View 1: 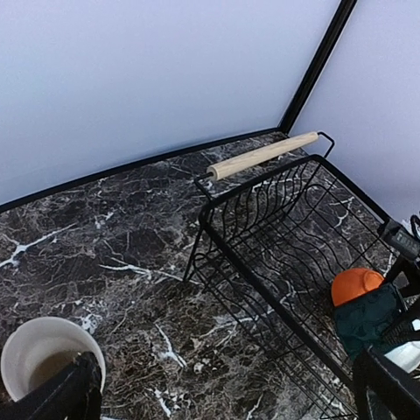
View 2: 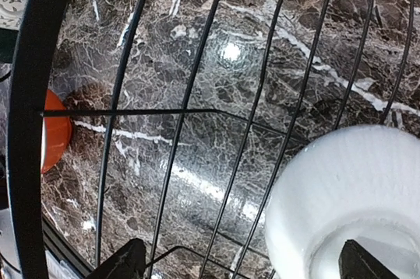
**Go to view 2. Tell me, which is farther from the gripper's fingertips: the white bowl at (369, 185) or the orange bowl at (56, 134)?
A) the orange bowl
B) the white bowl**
A) the orange bowl

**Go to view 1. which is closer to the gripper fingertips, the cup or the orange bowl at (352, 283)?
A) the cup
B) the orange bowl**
A) the cup

